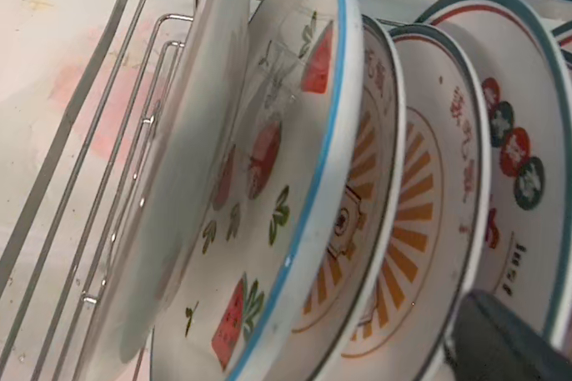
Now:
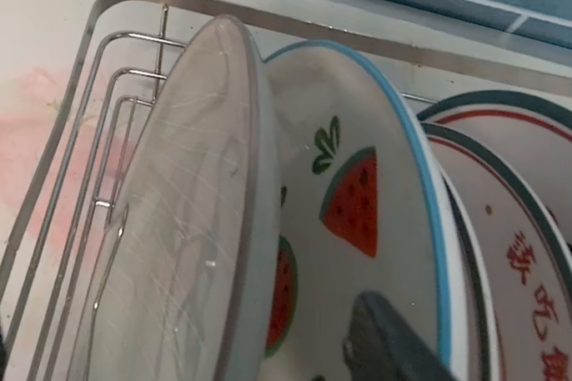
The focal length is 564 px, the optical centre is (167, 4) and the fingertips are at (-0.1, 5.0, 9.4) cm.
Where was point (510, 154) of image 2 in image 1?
[462, 37]
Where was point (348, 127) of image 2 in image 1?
[320, 15]
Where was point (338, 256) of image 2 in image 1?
[306, 104]
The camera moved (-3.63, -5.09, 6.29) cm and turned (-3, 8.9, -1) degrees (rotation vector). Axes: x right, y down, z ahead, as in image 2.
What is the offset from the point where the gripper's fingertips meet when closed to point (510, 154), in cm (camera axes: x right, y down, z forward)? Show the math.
Same point in image 1: (462, 37)
Lens distortion: small
Corrected for the turn = (462, 37) rotated by (3, -8.9, 1) degrees = (357, 10)
Shift in x = 357 - 510 = -153 px
Pixels from centre = 357 - 167 = 190 px
Depth = (focal length * move right - pixels from centre * move ahead) / shift = (564 * (-3.63) - 190 * 6.29) / (-153) = (-2047.32 - 1195.1) / (-153) = -3242.42 / (-153) = 21.2 cm
Right of the camera ~ 12.9 cm
Down from the camera ~ 5.3 cm
Offset = (right, down, depth) - fingertips = (12.9, 5.3, 21.2) - (-0.1, 5.0, 9.4) = (13.0, 0.3, 11.8) cm
Would the fingertips close on that exact spot? no
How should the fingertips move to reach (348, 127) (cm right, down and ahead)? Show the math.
Same point in image 1: (320, 15)
Lens distortion: small
Corrected for the turn = (320, 15) rotated by (3, -8.9, 1) degrees = (229, -13)
Shift in y = -13 - 127 = -140 px
Pixels from centre = -13 - 4 = -17 px
Depth = (focal length * move down - pixels from centre * move ahead) / shift = (564 * (-5.09) - (-17) * 6.29) / (-140) = (-2870.76 - (-106.93)) / (-140) = -2763.83 / (-140) = 19.7 cm
Right of the camera ~ 6.3 cm
Down from the camera ~ 4.0 cm
Offset = (right, down, depth) - fingertips = (6.3, 4.0, 19.7) - (-0.1, 5.0, 9.4) = (6.4, -1.0, 10.3) cm
Would the fingertips close on that exact spot? no
